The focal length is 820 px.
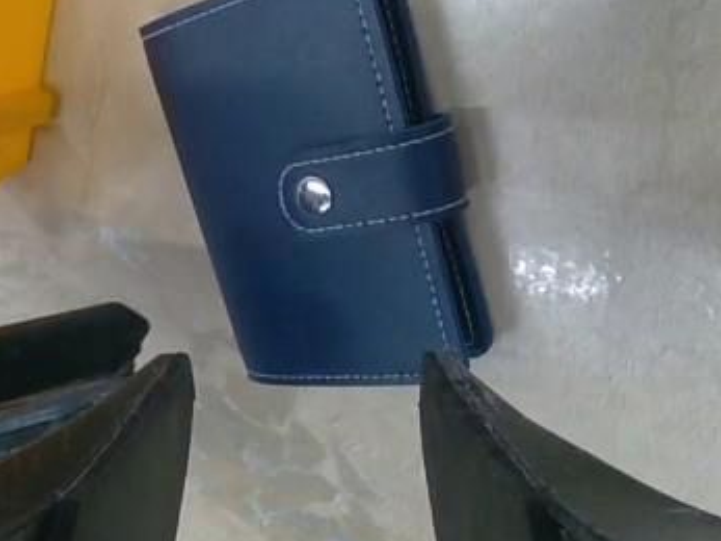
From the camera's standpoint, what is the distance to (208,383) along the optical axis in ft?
0.899

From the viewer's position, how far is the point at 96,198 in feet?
0.886

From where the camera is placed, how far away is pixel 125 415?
4.20 inches

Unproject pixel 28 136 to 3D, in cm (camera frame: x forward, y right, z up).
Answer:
(26.9, -11.2, 4.5)

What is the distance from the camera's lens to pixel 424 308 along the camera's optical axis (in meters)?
0.195

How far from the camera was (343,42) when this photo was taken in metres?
0.182

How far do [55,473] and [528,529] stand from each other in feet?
0.163

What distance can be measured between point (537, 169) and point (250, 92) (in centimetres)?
7.1

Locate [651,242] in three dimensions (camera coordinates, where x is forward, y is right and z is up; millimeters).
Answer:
(180, 62, 6)

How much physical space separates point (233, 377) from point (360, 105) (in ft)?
0.383

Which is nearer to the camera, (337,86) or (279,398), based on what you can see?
(337,86)

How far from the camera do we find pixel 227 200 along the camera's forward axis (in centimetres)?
21.7

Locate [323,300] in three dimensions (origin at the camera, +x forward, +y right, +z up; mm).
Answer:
(210, -10, -8)

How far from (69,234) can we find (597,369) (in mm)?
186

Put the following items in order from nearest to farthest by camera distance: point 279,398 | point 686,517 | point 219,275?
point 686,517
point 219,275
point 279,398

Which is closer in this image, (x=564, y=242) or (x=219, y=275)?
(x=564, y=242)

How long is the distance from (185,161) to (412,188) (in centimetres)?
7.1

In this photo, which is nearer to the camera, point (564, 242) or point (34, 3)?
point (564, 242)

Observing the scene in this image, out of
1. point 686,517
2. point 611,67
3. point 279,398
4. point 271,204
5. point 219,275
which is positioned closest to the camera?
point 686,517

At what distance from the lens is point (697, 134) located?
6.59 inches

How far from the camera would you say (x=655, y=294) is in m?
0.184

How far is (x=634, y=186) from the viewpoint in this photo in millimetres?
177

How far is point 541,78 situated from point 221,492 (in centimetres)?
18.9
